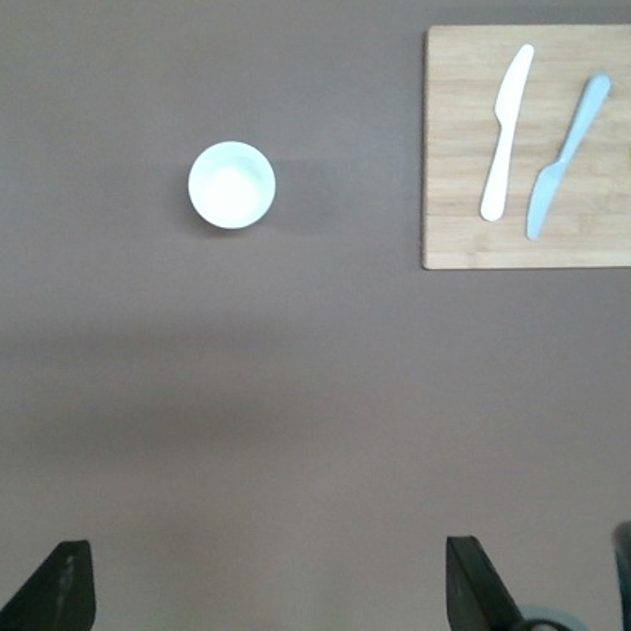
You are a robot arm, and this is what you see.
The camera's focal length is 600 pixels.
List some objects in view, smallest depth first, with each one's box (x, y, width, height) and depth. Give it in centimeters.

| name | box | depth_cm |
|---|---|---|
| white round object | [189, 141, 86, 88] | 55.3 |
| light blue knife | [526, 73, 85, 167] | 58.6 |
| white knife | [479, 43, 56, 178] | 58.8 |

